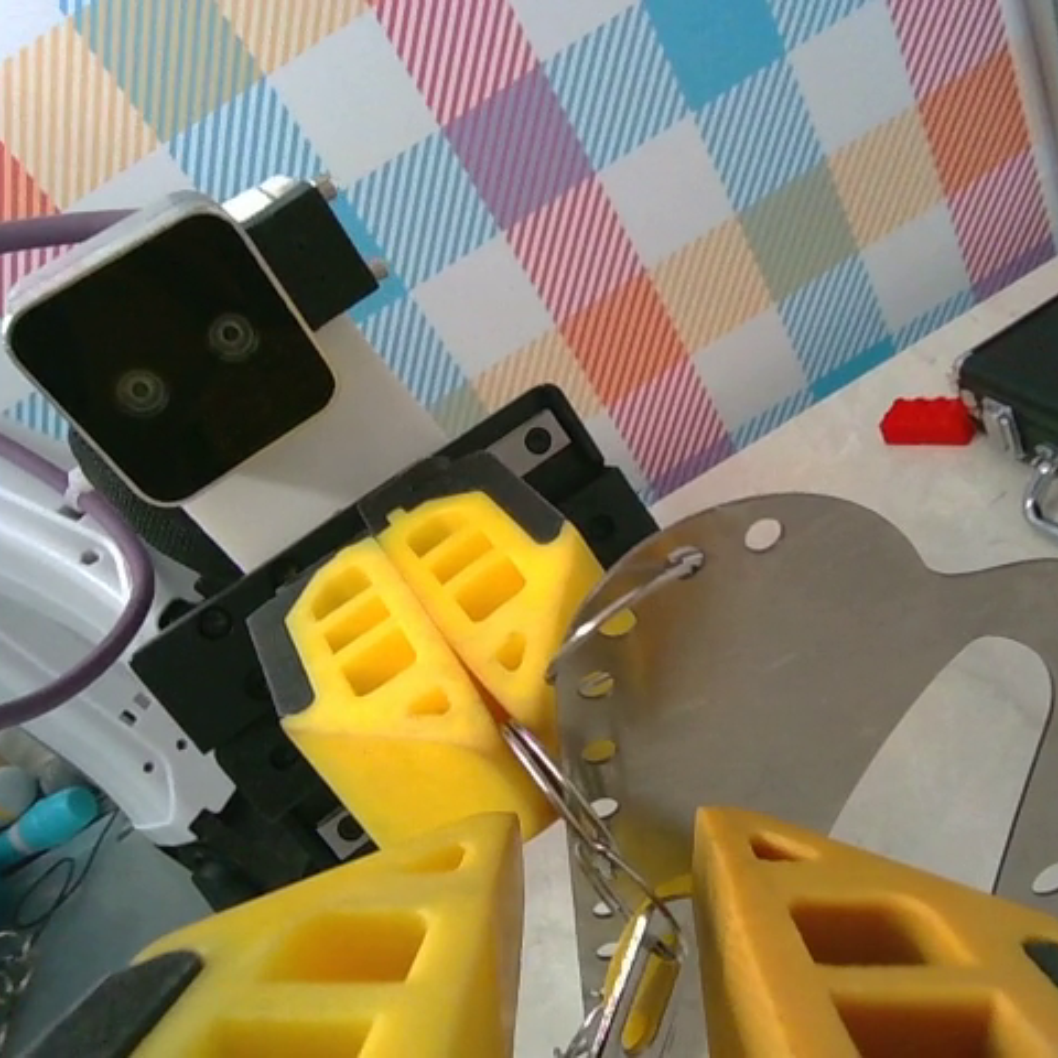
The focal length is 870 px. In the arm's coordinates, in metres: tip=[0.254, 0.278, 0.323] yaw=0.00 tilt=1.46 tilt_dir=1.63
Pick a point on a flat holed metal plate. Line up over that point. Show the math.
Flat holed metal plate: at (889, 662)
Spot straight below the gripper: (636, 898)
Offset right in the picture ~ 0.035 m
Offset up in the picture ~ 0.022 m
Picture right, in the arm's axes = (cos(yaw), sin(yaw)) = (cos(0.00), sin(0.00)) = (1.000, 0.000)
Picture up, in the arm's axes = (-sin(yaw), cos(yaw)) = (0.000, 1.000)
Move = offset right * picture right + offset up * picture up = 0.035 * (1.000, 0.000) + 0.022 * (0.000, 1.000) = (0.035, 0.022) m
Target = tip + move = (0.254, 0.278) + (0.035, 0.022) = (0.289, 0.300) m
Length of the move = sqrt(0.035**2 + 0.022**2) = 0.041 m
Lined up before the move (within 0.02 m)? 0.041 >= 0.02, so no
